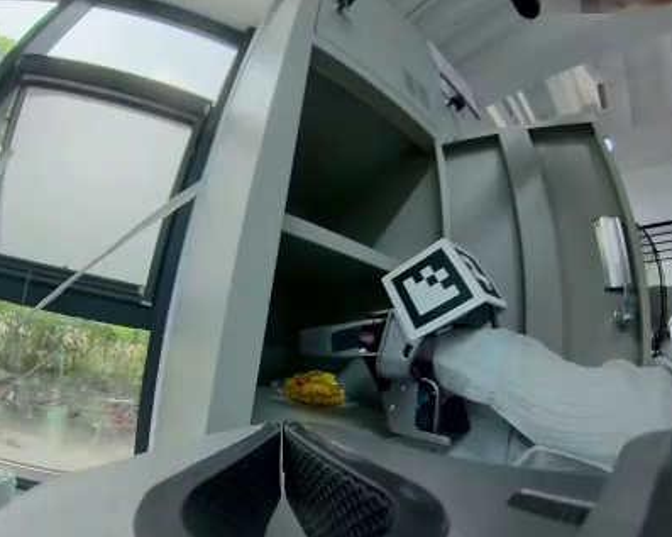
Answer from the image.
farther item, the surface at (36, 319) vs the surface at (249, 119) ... the surface at (36, 319)
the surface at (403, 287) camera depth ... 22.1cm
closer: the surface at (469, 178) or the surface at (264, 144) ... the surface at (264, 144)
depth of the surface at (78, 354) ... 51.5cm
